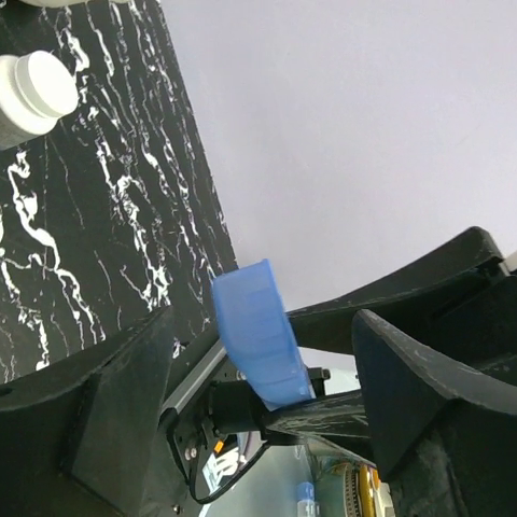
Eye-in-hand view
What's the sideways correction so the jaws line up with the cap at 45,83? Left: 0.137 meters
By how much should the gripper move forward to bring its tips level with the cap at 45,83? 0.171 meters
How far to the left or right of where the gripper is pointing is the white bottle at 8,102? Left: 0.157 meters
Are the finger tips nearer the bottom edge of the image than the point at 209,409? No
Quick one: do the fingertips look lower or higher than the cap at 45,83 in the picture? Lower
